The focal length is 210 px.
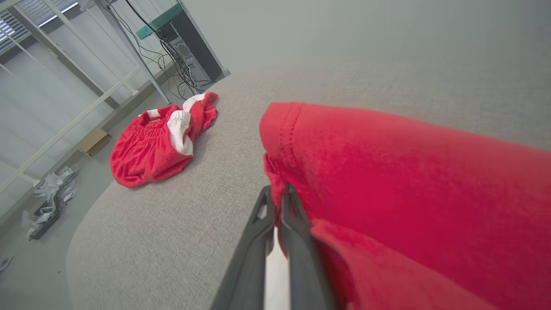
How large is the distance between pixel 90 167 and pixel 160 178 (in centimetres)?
197.4

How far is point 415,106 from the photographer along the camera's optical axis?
0.159m

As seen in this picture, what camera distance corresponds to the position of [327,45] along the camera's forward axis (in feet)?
1.929

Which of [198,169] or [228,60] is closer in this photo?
[198,169]

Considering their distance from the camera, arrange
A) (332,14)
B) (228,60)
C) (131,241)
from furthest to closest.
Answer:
1. (228,60)
2. (332,14)
3. (131,241)

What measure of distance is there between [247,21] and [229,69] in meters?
0.257

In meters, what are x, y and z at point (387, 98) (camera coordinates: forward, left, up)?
(0.178, -0.095, 0.062)

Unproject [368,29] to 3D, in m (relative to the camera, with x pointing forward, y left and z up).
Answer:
(0.500, -0.224, 0.343)

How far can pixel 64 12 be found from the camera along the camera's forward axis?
5.407ft

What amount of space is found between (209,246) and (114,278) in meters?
0.124

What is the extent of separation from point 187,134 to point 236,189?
10.7 centimetres

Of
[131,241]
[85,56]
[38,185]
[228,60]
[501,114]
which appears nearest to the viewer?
[501,114]

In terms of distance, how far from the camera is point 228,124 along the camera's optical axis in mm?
275

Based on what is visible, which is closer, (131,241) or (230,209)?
(230,209)

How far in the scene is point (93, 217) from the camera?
318 mm

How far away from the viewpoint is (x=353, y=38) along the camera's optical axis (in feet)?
1.757

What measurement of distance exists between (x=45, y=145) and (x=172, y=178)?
2.352m

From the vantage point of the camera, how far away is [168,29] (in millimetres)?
1359

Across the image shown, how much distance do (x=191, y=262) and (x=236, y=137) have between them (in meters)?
0.136

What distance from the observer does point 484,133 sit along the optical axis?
124mm

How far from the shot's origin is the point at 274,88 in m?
0.288

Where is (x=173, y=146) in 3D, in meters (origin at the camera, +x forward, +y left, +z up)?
(0.228, 0.109, 0.028)

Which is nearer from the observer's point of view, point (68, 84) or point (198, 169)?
point (198, 169)
